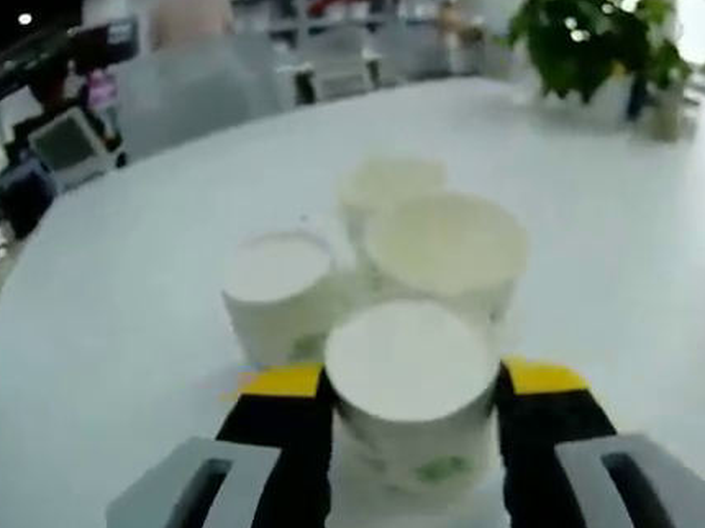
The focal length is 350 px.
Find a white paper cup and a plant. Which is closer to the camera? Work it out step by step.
White paper cup: pixel (451, 246), depth: about 15.2 cm
Plant: pixel (586, 40), depth: about 48.5 cm
Comparison: 15.2 < 48.5
Closer: white paper cup
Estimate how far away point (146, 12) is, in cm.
304.2
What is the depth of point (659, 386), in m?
0.15
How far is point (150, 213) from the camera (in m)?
0.40
